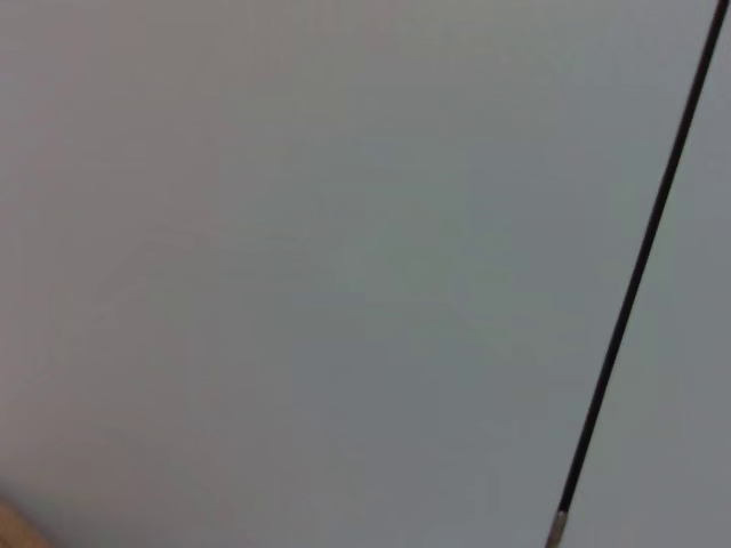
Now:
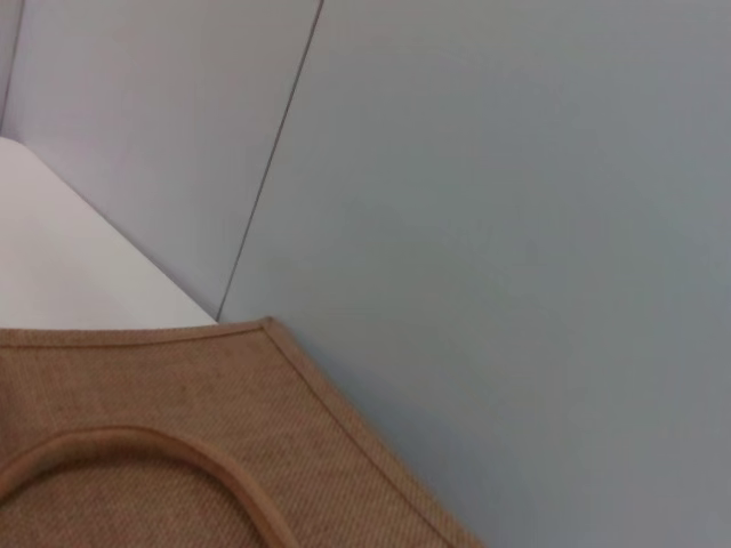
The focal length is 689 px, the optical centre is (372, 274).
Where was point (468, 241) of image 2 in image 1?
[149, 329]
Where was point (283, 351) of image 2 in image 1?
out of view
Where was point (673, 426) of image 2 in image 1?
[372, 477]
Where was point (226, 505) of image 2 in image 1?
out of view
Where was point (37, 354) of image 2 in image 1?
out of view
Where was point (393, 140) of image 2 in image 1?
[53, 237]
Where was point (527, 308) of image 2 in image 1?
[219, 388]
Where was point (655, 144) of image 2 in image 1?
[295, 197]
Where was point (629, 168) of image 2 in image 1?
[279, 224]
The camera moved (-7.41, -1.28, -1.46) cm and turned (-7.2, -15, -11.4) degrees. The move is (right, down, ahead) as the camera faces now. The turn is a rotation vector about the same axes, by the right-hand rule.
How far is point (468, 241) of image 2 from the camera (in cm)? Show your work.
Match in image 1: (149, 329)
Lens distortion: small
Corrected for the turn = (149, 329) rotated by (7.2, 15, 11.4) degrees = (338, 216)
Disparity in x = 338 - 468 = -130 px
Pixels from centre = 338 - 372 = -34 px
Depth = (focal length * move right - pixels from centre * move ahead) / disparity = (689 * (-7.41) - (-34) * (-1.46)) / (-130) = (-5105.49 - 49.64) / (-130) = -5155.13 / (-130) = 39.7 cm
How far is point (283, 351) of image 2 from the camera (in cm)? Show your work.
Match in image 1: out of view, so can't triangulate
Estimated depth ≈ 48.1 cm
